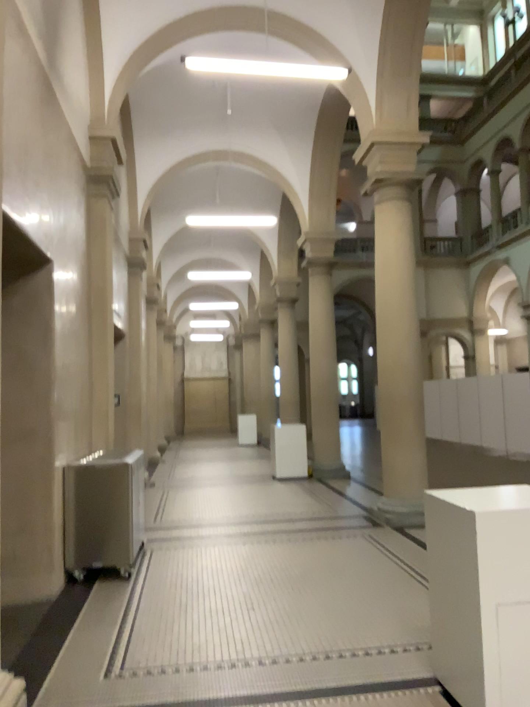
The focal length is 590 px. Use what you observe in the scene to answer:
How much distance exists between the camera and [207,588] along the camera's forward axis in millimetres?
4719

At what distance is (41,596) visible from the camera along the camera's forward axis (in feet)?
14.1

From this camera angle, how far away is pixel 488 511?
2711mm

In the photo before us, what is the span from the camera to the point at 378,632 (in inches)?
148

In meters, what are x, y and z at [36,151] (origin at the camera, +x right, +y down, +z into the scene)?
(-1.52, -1.32, 3.91)

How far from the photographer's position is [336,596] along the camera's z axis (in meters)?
4.42

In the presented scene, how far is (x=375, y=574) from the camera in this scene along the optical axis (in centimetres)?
491

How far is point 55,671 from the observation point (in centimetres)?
336

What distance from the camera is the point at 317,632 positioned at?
381 cm

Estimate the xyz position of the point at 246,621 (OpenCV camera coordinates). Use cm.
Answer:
(-14, 184, 404)

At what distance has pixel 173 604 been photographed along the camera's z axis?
439 cm

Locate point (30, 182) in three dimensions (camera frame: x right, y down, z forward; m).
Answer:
(-1.58, -1.13, 3.96)

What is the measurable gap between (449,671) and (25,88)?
3817mm

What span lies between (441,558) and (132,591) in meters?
2.79
